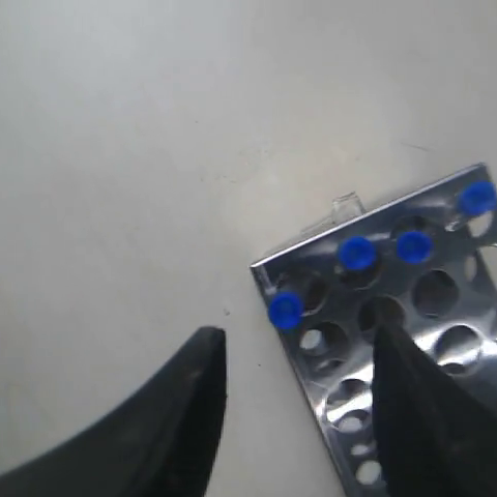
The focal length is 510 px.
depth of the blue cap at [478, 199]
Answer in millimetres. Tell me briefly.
From the lens, the blue cap at [478, 199] is about 185 mm away.
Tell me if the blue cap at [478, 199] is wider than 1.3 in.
No.
